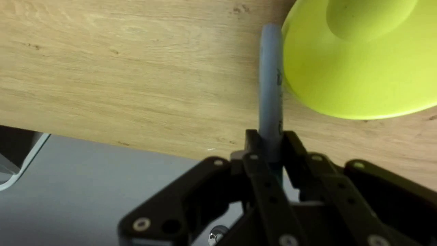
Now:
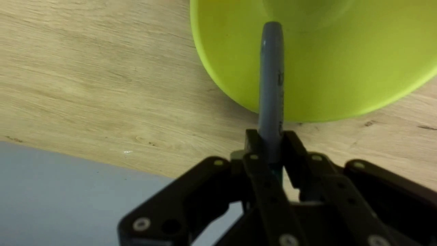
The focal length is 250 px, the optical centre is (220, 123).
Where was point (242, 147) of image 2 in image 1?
[311, 142]
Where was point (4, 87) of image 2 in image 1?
[123, 108]
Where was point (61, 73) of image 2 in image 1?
[167, 95]
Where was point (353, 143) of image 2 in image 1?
[418, 134]
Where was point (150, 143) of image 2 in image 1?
[230, 142]
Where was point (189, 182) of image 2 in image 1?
on the gripper
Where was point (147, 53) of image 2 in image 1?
[237, 76]
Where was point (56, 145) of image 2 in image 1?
[154, 146]
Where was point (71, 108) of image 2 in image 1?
[171, 119]
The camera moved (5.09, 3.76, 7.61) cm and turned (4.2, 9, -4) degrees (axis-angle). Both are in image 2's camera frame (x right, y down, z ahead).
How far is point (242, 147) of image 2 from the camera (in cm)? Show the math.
Same point in image 1: (311, 142)
Lens distortion: small
Corrected for the turn = (311, 142) rotated by (-4.2, -9, 4) degrees = (267, 164)
Shift in x = 267 - 242 = 25 px
Pixels from centre = 267 - 220 = 47 px
Depth = (focal length * move right - pixels from centre * move ahead) / shift = (250 * 5.09 - 47 * 7.61) / 25 = (1272.5 - 357.67) / 25 = 914.83 / 25 = 36.6 cm
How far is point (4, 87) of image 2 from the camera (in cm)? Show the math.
Same point in image 1: (123, 108)
Lens distortion: small
Corrected for the turn = (123, 108) rotated by (-4.2, -9, 4) degrees = (76, 117)
Shift in x = 76 - 4 = 72 px
Pixels from centre = 76 - 220 = -144 px
Depth = (focal length * move right - pixels from centre * move ahead) / shift = (250 * 5.09 - (-144) * 7.61) / 72 = (1272.5 - (-1095.84)) / 72 = 2368.34 / 72 = 32.9 cm
